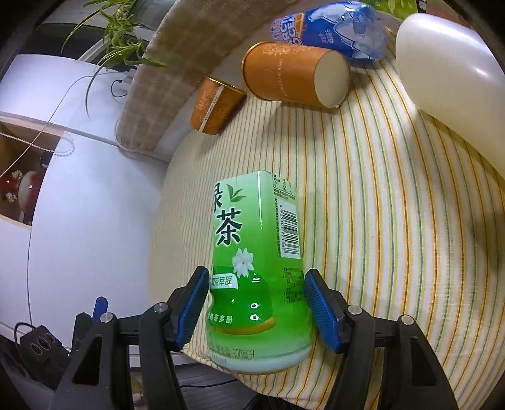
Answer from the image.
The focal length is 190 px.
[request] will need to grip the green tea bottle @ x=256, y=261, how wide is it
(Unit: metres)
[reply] Around 0.05 metres
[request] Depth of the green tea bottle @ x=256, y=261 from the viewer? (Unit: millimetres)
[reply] Around 96 millimetres
